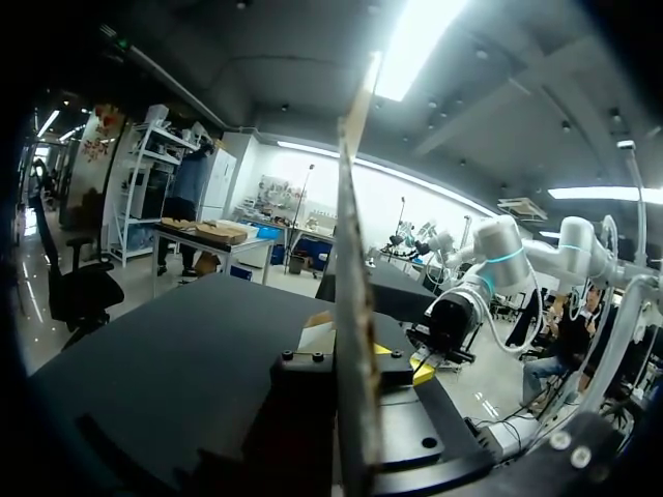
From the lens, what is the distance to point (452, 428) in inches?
9.88

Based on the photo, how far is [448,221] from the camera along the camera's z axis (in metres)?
4.943

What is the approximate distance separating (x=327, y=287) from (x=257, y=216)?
3558 mm

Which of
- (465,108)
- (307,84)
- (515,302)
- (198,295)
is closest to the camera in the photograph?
(198,295)

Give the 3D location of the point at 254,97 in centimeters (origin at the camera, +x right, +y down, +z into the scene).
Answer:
(-178.9, -327.7, 335.1)

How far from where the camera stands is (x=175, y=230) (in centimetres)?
118.6

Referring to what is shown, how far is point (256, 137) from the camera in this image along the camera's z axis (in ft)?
13.224

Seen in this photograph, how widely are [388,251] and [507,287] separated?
345.0 cm

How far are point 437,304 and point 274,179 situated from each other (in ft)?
16.019

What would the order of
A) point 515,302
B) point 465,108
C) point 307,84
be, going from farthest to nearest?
point 515,302 → point 307,84 → point 465,108

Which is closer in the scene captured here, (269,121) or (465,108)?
(465,108)

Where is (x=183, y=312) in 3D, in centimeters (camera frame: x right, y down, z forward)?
(-37.0, 13.2, 40.4)

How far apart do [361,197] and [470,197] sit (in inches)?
106.02

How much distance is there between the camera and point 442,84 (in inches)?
77.34

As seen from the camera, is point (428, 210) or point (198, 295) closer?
point (198, 295)

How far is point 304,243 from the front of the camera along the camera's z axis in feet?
13.990

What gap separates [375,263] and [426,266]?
74.91 inches

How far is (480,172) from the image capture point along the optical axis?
405.6 cm

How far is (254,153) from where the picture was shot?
4.227 m

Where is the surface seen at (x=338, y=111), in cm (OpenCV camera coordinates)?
(-5.3, -283.0, 356.9)

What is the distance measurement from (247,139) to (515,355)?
6117mm

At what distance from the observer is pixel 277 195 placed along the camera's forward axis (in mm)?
4582
